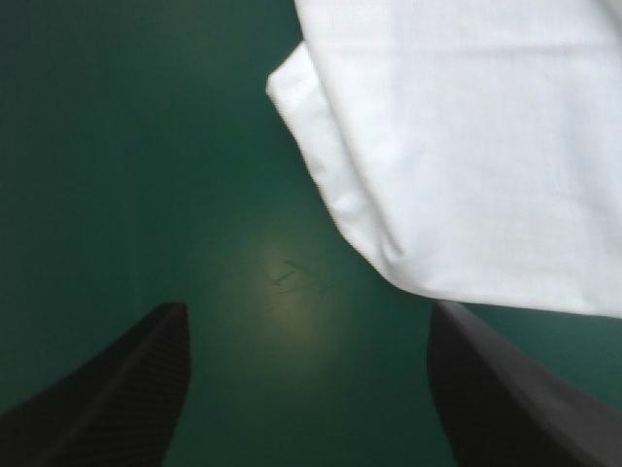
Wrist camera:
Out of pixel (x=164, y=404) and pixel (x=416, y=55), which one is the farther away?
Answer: pixel (x=416, y=55)
